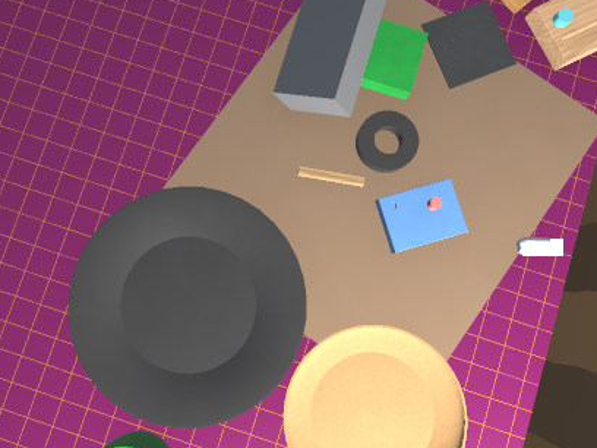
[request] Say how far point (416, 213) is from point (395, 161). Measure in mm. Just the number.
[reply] 61
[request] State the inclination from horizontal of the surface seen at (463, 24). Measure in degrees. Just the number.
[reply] 0
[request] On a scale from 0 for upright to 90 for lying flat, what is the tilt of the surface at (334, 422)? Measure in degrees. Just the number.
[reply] 90
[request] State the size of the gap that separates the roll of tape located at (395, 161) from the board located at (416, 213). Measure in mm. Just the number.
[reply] 26
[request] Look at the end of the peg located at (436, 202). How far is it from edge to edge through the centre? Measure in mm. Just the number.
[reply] 13
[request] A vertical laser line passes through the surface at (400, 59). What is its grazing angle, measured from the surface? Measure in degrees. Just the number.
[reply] 90
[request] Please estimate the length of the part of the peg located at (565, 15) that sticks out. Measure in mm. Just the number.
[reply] 13
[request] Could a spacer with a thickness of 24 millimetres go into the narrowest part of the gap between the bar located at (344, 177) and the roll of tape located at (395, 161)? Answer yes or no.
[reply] no
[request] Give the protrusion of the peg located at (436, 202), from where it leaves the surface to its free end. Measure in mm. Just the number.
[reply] 14
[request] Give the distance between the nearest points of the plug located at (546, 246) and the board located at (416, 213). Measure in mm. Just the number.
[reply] 59
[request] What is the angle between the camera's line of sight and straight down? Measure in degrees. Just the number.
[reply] 8
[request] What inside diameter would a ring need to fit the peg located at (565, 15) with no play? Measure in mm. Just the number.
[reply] 17
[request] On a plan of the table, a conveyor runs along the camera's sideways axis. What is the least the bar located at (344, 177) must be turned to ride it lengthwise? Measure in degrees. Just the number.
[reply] 9
